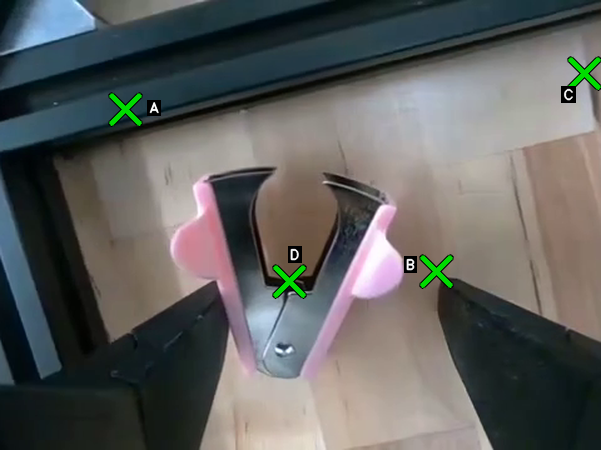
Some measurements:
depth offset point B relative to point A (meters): 0.021
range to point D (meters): 0.096
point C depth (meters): 0.100
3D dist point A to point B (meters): 0.087
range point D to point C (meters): 0.090
